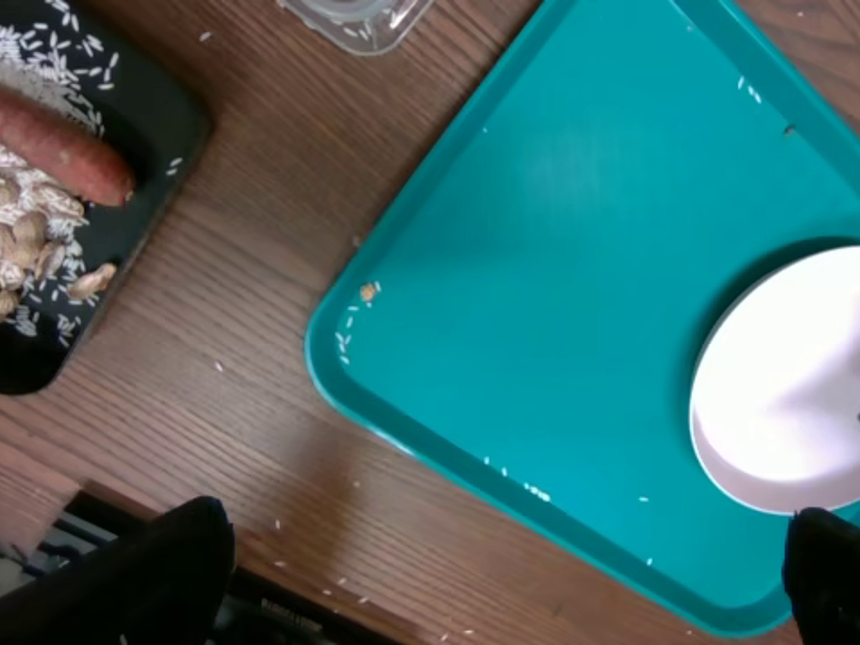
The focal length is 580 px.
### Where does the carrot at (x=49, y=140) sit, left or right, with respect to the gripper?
left

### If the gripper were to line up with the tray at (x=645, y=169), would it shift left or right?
right

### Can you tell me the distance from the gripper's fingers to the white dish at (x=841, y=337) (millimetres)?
354 mm

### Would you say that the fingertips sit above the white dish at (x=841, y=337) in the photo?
no

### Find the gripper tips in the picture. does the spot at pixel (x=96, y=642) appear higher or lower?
lower

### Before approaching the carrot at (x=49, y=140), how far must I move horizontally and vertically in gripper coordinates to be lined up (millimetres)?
207 mm left, then 33 mm up

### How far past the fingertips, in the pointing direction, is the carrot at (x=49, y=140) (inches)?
7.7 in

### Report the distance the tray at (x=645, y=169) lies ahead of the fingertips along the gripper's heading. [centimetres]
26.0 cm

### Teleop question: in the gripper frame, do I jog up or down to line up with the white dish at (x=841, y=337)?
down

